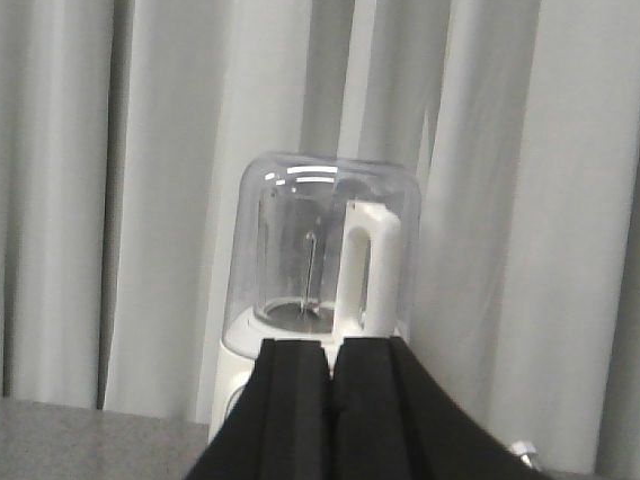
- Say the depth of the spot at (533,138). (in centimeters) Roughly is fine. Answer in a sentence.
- The spot at (533,138) is at a depth of 69 centimeters.
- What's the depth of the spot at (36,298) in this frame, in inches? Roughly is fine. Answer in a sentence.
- The z-distance from the camera to the spot at (36,298) is 30 inches.
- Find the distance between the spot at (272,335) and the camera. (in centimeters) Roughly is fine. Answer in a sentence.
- Looking through the camera, the spot at (272,335) is about 55 centimeters away.
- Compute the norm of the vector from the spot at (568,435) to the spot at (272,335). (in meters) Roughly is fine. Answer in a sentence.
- The spot at (568,435) and the spot at (272,335) are 0.41 meters apart.
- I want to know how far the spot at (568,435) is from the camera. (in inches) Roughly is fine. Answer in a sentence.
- From the lens, the spot at (568,435) is about 28 inches away.
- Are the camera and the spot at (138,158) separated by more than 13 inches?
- Yes.
